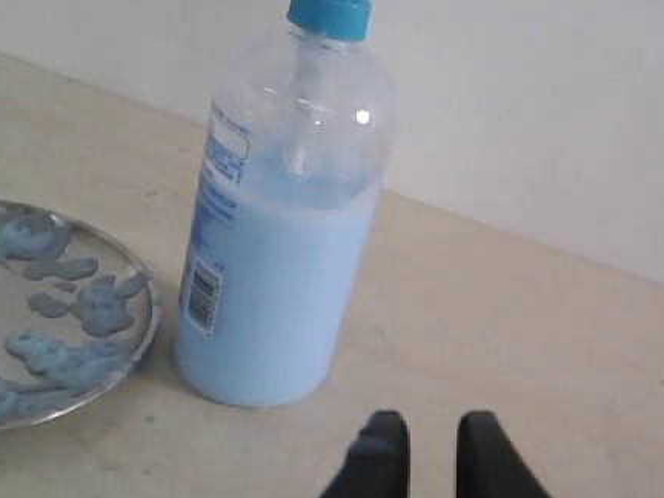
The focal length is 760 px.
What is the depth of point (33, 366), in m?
0.374
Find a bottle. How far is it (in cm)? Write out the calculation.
Location: (300, 132)
Endpoints: (205, 149), (380, 179)
Size in the image = sqrt((380 - 205)^2 + (179 - 149)^2) = 178 px
Real size ≈ 8.0 cm
Distance from the camera = focal length * real size / size in the image = 760 * 8.0 / 178 = 34.2 cm
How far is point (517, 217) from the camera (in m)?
0.671
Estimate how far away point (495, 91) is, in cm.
61.7
